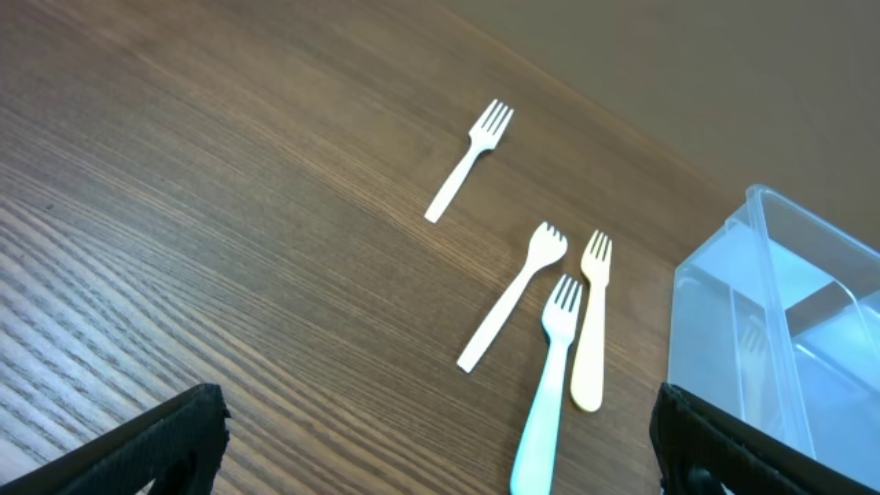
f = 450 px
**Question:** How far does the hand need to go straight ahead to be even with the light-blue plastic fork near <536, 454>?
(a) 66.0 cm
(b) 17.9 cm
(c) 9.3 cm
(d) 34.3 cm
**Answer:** c

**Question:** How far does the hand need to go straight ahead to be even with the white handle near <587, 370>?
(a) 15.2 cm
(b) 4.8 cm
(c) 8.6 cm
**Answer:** a

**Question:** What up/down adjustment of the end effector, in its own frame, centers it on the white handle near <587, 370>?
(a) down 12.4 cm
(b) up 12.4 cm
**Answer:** a

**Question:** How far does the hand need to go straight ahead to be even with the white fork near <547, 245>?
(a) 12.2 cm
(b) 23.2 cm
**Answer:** b

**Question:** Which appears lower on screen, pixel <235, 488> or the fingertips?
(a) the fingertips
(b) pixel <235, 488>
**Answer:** b

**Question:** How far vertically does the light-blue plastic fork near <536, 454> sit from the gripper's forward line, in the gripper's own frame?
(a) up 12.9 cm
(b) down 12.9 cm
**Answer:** b

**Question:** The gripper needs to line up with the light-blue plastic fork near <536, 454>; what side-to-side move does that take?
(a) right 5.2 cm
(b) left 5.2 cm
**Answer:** a

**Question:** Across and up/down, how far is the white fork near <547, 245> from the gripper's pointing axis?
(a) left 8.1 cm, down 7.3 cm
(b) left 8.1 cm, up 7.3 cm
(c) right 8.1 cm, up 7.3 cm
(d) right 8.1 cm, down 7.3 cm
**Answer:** d

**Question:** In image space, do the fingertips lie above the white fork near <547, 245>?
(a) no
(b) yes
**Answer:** a

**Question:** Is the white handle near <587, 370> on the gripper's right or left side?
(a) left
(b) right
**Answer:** b

